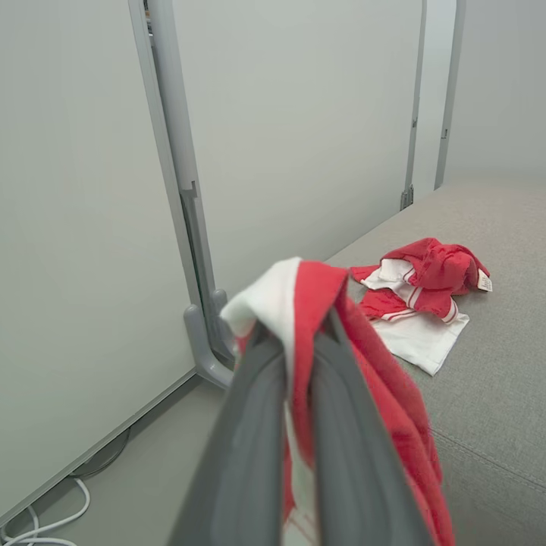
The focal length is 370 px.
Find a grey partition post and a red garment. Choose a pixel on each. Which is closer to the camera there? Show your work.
Grey partition post: pixel (453, 76), depth ≈ 134.2 cm
Red garment: pixel (446, 274), depth ≈ 47.7 cm
Compare the depths: 47.7 < 134.2
Closer to the camera: red garment
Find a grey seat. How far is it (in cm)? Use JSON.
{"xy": [540, 393], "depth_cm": 41.0}
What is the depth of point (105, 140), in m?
0.577
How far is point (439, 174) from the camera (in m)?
1.544
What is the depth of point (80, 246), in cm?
58.6
